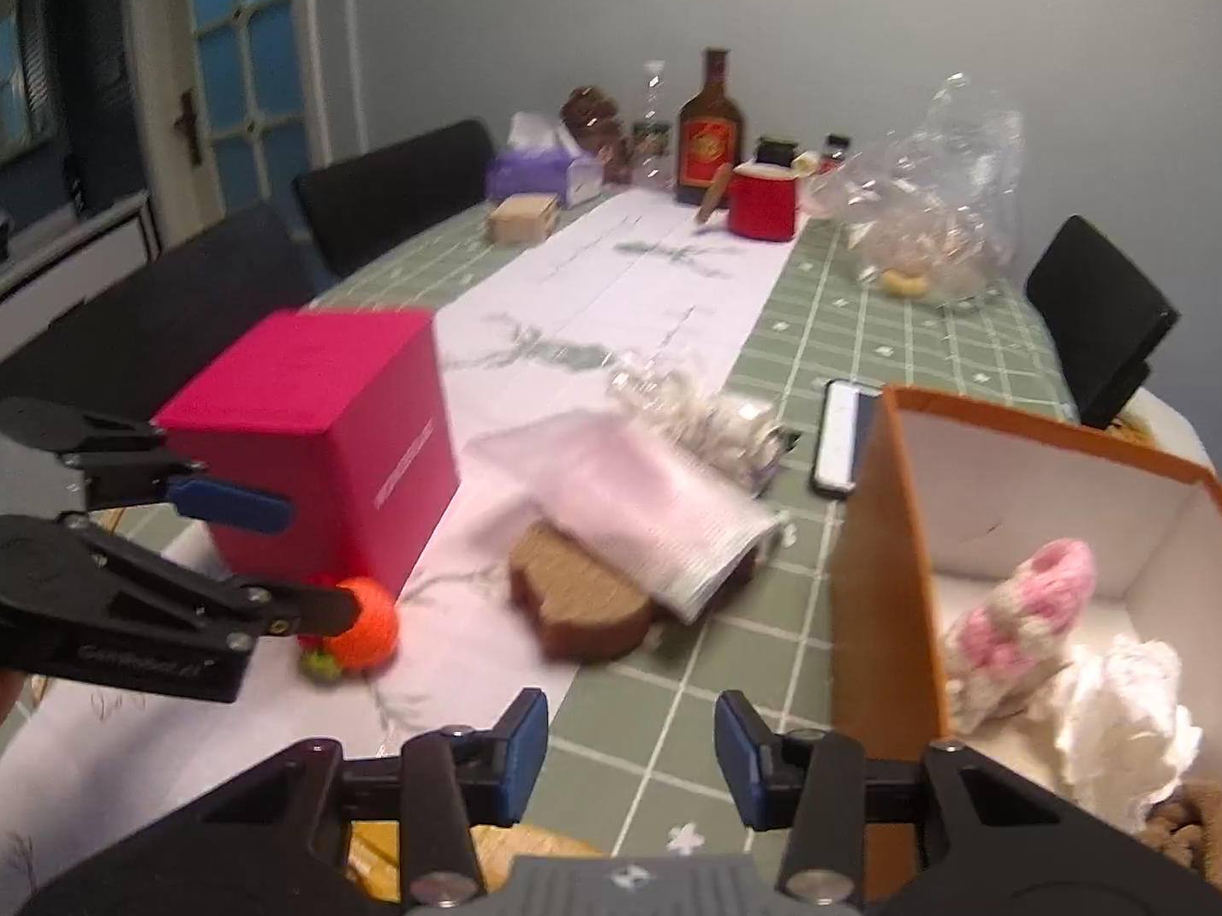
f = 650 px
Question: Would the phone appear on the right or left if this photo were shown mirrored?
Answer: Left.

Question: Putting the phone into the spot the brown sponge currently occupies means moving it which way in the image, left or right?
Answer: Left.

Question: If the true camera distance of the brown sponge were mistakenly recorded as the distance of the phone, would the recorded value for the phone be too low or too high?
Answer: Too low.

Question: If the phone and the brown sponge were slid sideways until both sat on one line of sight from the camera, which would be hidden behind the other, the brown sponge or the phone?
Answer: The phone.

